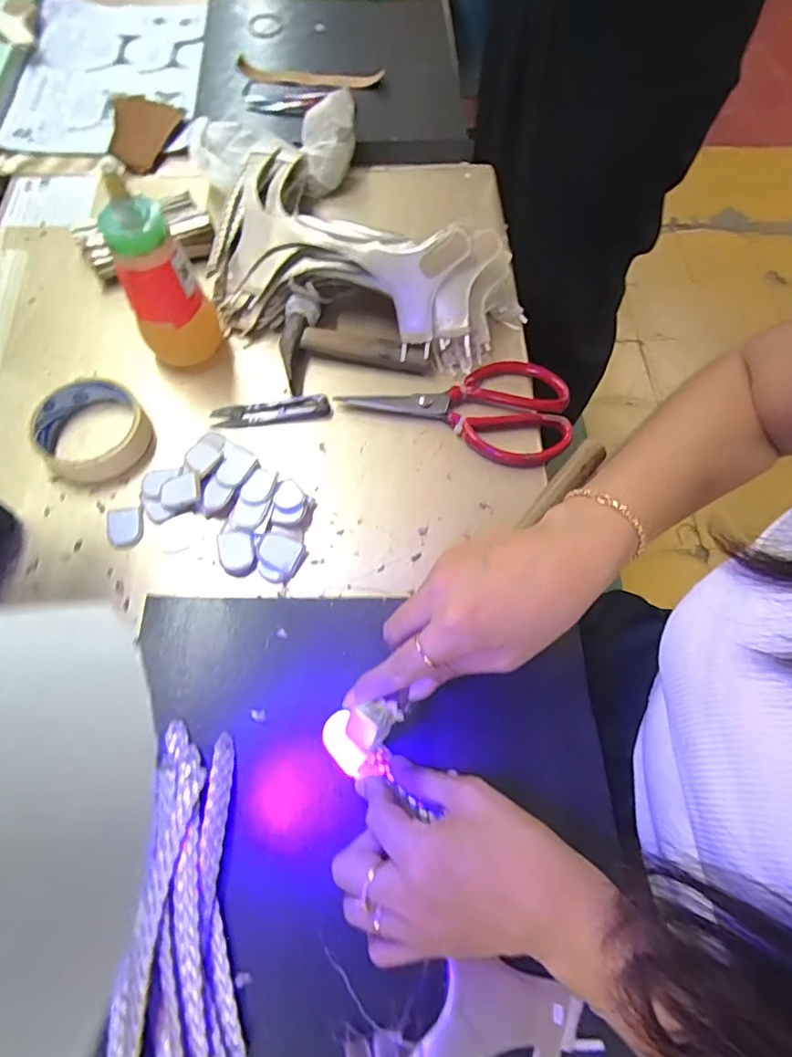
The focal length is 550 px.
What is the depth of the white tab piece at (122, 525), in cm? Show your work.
Edge pixels: (124, 508), (124, 549)
Real size: about 3.1 cm
Size in the image = 549 - 508 = 41 px
Depth = focal length * real size / size in the image = 550 * 3.1 / 41 = 41.6 cm
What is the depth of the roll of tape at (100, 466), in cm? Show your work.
Edge pixels: (30, 433), (154, 433)
Real size: about 10.0 cm
Size in the image = 154 - 30 = 124 px
Depth = focal length * real size / size in the image = 550 * 10.0 / 124 = 44.4 cm
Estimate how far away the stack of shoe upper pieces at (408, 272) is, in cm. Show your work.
Edge pixels: (222, 210), (523, 322)
Real size: about 29.2 cm
Size in the image = sqrt((523 - 222)^2 + (322 - 210)^2) = 321 px
Depth = focal length * real size / size in the image = 550 * 29.2 / 321 = 50.0 cm
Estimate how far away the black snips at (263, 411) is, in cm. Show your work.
Edge pixels: (211, 422), (331, 405)
Real size: about 10.3 cm
Size in the image = sqrt((331 - 211)^2 + (422 - 405)^2) = 121 px
Depth = focal length * real size / size in the image = 550 * 10.3 / 121 = 46.8 cm
